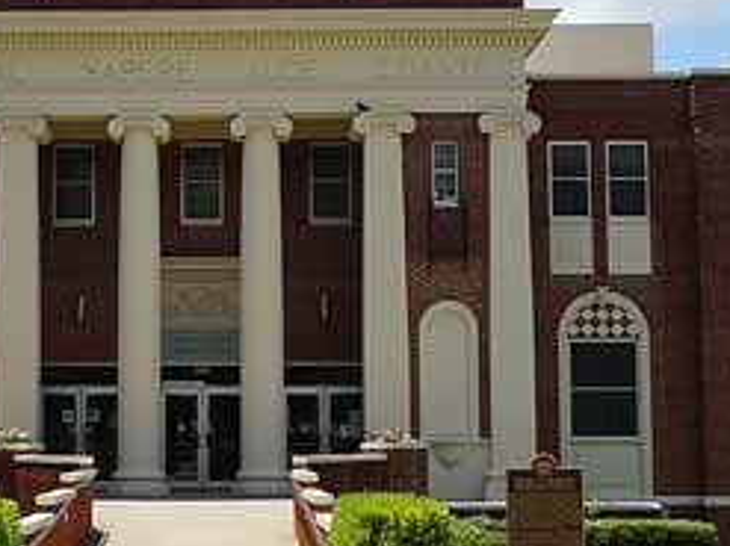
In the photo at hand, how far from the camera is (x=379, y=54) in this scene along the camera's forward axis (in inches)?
1406

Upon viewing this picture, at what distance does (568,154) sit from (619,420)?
214 inches

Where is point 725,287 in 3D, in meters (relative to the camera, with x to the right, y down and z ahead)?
(7.06, 0.30, 36.54)

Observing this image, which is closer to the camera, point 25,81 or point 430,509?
point 430,509

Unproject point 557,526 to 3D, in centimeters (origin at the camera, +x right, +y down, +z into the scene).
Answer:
(164, 218, 1573)

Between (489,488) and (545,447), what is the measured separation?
2249 mm

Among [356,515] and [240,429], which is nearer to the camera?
[356,515]

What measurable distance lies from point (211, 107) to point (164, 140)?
1159 millimetres

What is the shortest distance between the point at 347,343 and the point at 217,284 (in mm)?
2950

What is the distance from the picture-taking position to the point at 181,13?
34932 millimetres

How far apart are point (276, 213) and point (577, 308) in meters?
6.43

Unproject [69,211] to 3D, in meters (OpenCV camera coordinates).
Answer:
(-6.07, -1.28, 36.98)

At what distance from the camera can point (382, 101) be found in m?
35.6

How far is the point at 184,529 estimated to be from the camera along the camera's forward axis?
27012 mm

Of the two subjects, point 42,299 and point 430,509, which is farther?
point 42,299

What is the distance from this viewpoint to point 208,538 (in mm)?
25986

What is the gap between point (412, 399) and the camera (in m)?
35.0

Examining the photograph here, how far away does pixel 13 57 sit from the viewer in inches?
1387

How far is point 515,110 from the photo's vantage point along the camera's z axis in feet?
117

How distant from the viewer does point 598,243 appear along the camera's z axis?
37.0m

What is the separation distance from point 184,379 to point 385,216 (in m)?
5.47
